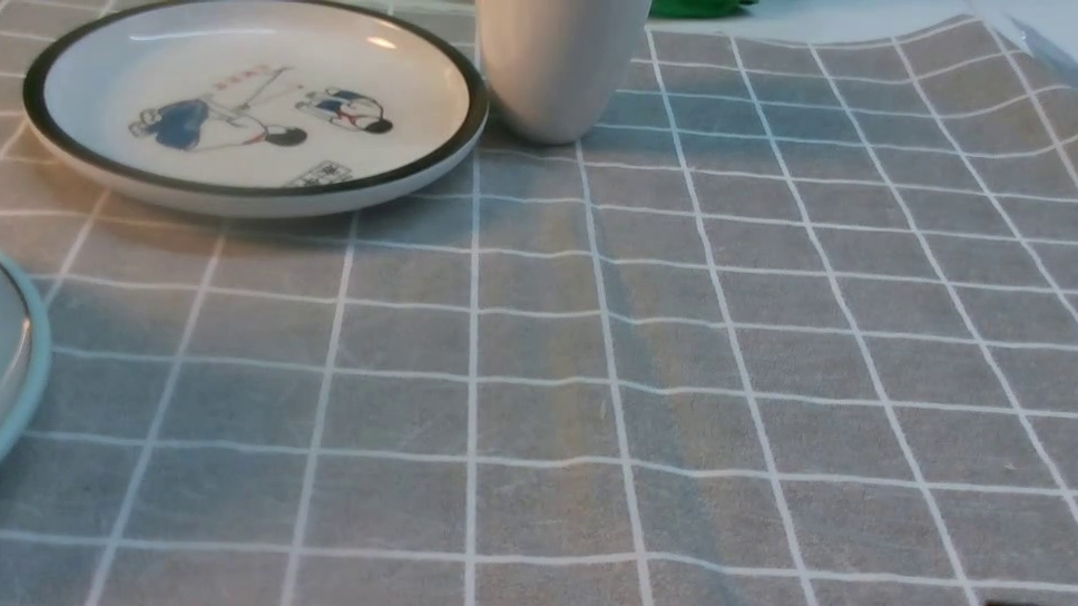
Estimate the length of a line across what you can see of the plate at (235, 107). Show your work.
Physical span ≈ 18.6 cm
Edges: (26, 109), (488, 109)
Span in the image = 488 - 26 = 462 px
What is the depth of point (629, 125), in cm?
49.5
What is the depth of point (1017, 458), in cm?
33.8
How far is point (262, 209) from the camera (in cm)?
37.5
